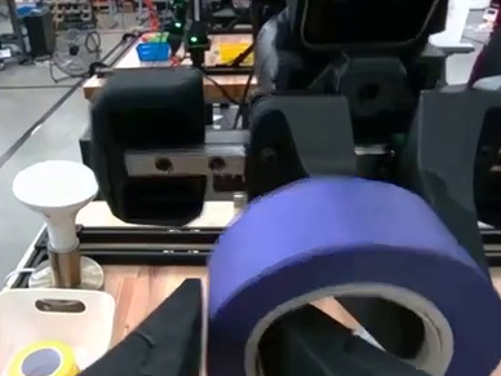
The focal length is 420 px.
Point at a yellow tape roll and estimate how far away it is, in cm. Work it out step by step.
Pixel: (43, 363)
Opposite edges: (10, 362), (75, 362)
Apparent size = 75 - 10 = 65 px
Physical size ≈ 6.5 cm
Distance = focal length × physical size / apparent size = 420 × 6.5 / 65 = 42.0 cm
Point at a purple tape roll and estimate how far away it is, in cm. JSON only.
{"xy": [338, 237], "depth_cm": 8.4}
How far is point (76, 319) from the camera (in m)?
0.48
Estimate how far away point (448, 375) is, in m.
0.10
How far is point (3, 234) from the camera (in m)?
2.39
